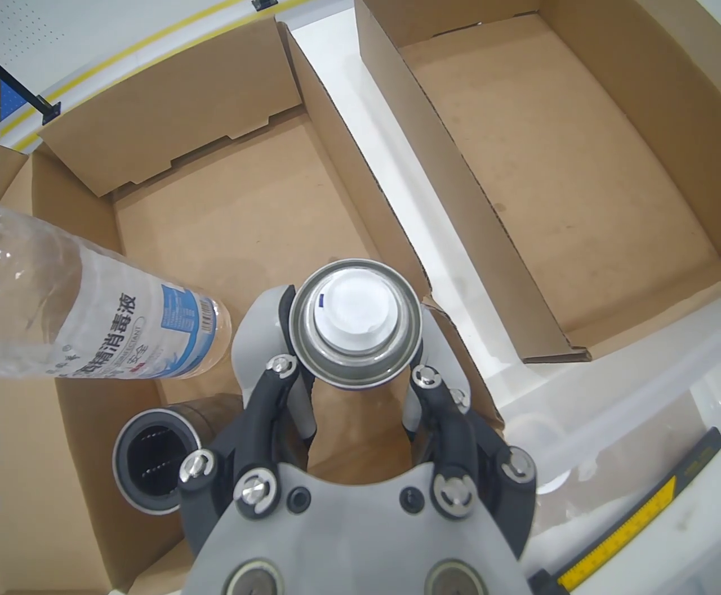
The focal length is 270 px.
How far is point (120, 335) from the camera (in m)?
0.114
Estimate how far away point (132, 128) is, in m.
0.202
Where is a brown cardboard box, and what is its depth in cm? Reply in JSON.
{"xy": [561, 129], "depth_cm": 22.3}
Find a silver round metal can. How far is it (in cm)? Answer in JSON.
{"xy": [356, 316], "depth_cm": 9.0}
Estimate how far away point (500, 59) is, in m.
0.242
